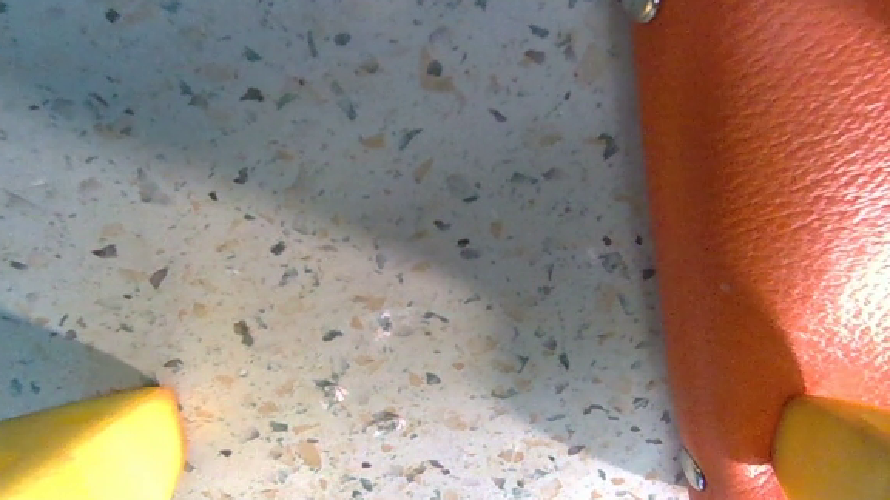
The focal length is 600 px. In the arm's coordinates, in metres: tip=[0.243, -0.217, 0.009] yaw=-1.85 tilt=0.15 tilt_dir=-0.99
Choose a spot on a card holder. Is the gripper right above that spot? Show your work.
Card holder: pixel (810, 141)
Where the gripper would land: (476, 406)
Offset right in the picture ≈ 0.039 m
Offset up in the picture ≈ 0.046 m
Picture right, in the arm's axes = (cos(yaw), sin(yaw)) = (cos(-1.85), sin(-1.85)) = (-0.276, -0.961)
Picture up, in the arm's axes = (-sin(yaw), cos(yaw)) = (0.961, -0.276)
Move = offset right × picture right + offset up × picture up = 0.039 × (-0.276, -0.961) + 0.046 × (0.961, -0.276) = (0.033, -0.050) m
Target = tip + move = (0.243, -0.217) + (0.033, -0.050) = (0.276, -0.267) m
Length of the move = √(0.033² + (-0.050)²) = 0.060 m
Lined up (within 0.02 m)? 0.060 ≥ 0.02, so no
